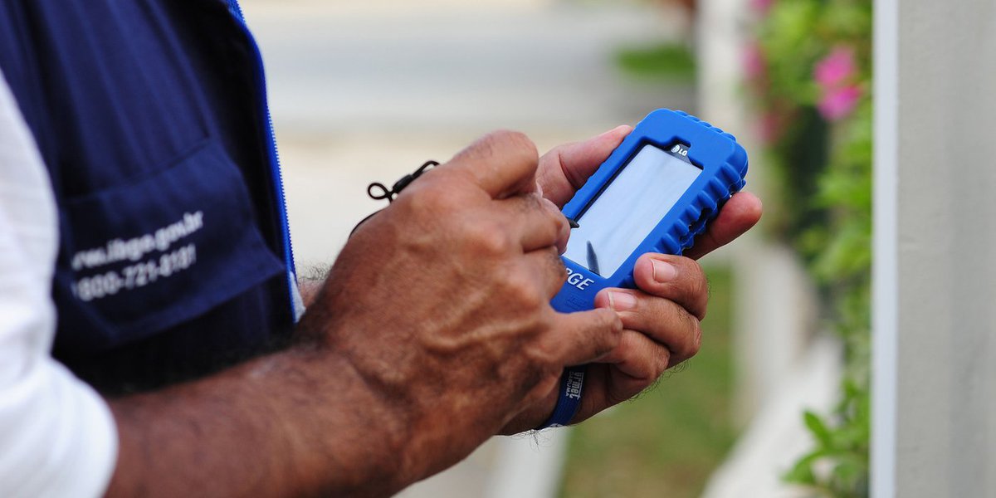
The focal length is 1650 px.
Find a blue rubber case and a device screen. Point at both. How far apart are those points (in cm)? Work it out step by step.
Blue rubber case: pixel (666, 231), depth: about 63.9 cm
Device screen: pixel (629, 208), depth: about 65.6 cm
Gap across the image: about 1.6 cm
Depth gap = 65.6 - 63.9 = 1.7 cm
Distance = sqrt(gap across the image^2 + depth gap^2) = sqrt(1.6^2 + 1.7^2) = 2.3 cm
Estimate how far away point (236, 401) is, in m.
0.528
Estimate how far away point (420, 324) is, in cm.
55.5
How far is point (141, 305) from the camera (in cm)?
54.4
